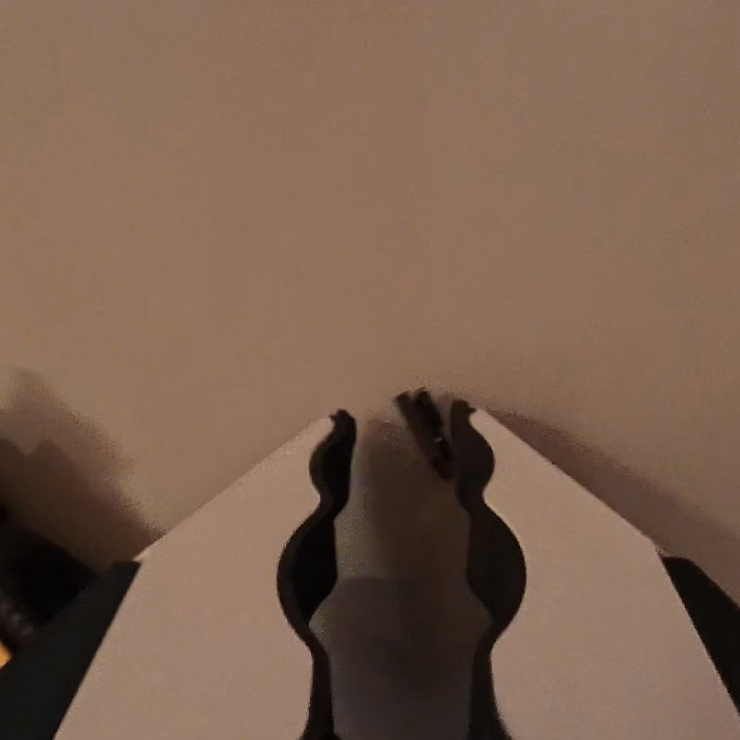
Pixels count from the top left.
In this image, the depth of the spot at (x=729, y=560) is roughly 5.9 in.
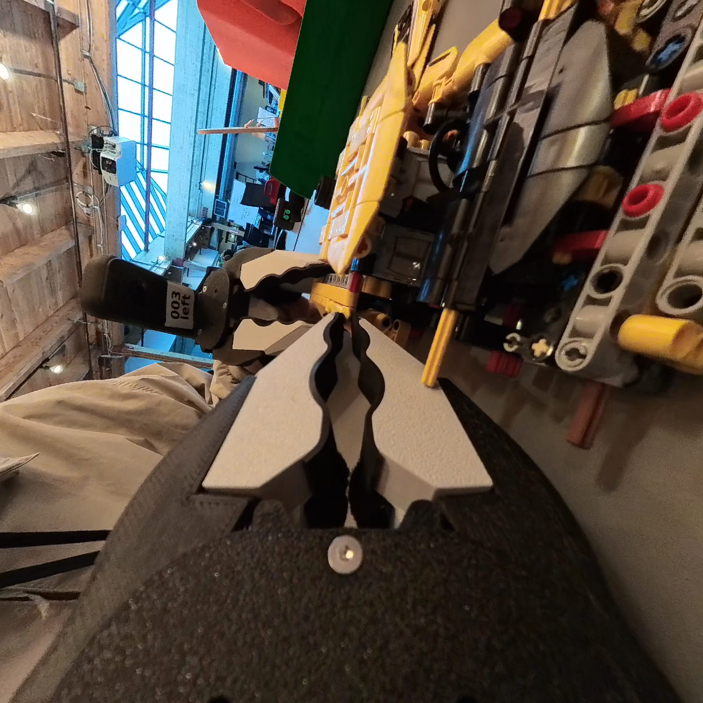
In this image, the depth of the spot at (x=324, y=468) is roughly 2.9 in.
